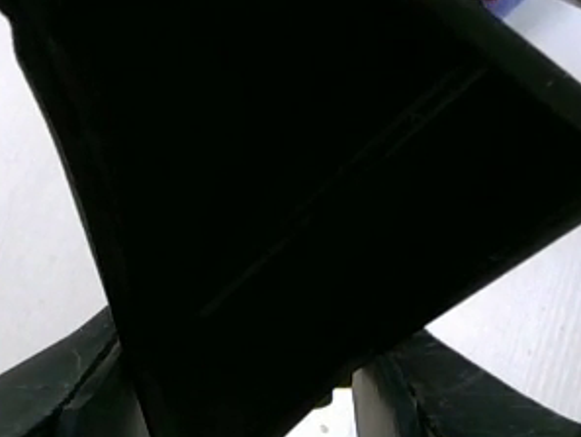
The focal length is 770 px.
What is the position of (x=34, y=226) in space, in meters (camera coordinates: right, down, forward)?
(-0.155, 0.005, 0.463)

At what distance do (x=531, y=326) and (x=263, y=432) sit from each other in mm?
306

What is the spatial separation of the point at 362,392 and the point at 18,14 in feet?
0.232

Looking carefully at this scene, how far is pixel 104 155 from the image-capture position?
8.1 centimetres

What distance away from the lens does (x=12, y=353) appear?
429 millimetres

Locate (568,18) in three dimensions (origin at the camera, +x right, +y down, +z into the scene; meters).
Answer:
(0.171, -0.123, 0.467)

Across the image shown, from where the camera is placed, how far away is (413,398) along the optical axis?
3.34 inches

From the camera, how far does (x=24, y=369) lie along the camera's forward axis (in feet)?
0.318

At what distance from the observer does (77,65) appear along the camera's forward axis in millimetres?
73

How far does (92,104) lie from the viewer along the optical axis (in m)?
0.077

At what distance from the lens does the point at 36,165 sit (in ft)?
1.584

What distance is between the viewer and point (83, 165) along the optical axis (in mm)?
82

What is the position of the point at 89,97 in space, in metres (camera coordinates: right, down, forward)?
(-0.020, -0.012, 0.076)

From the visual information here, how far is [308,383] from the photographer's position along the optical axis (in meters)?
0.106
